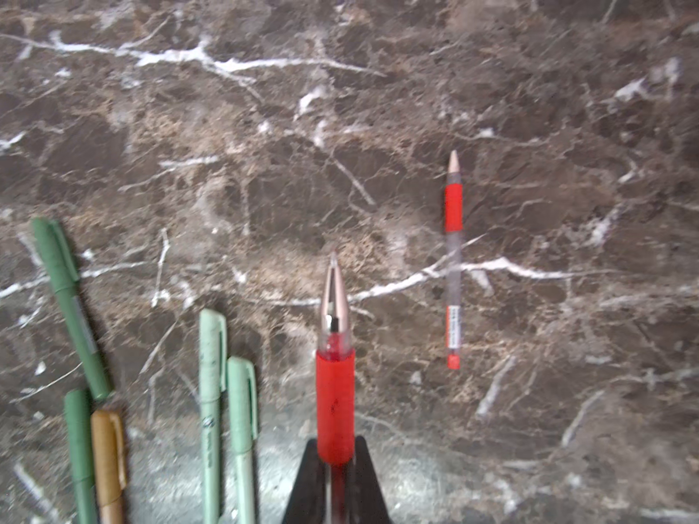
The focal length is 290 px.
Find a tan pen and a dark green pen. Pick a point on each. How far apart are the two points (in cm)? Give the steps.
Tan pen: at (105, 422), depth ≈ 20.8 cm
Dark green pen: at (53, 248), depth ≈ 22.1 cm
Difference in the image plane ≈ 12.7 cm
Depth difference = 22.1 − 20.8 = 1.3 cm
Distance = √(difference in the image plane² + depth difference²) = √(12.7² + 1.3²) = 12.8 cm
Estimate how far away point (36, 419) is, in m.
0.224
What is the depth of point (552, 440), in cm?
18.8
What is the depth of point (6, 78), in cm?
24.7
